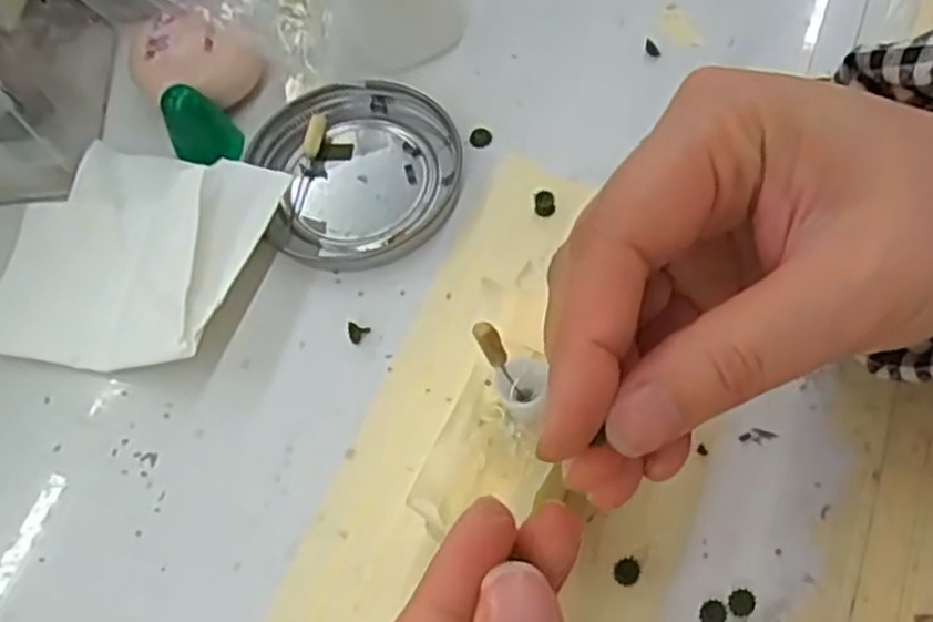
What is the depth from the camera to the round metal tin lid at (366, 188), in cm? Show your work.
Edge pixels: (243, 159), (463, 159)
Real size parallel to the image plane ≈ 8.1 cm
Size in the image = 463 - 243 = 220 px
Focal length ≈ 810 px
Depth = focal length * real size / size in the image = 810 * 8.1 / 220 = 29.8 cm
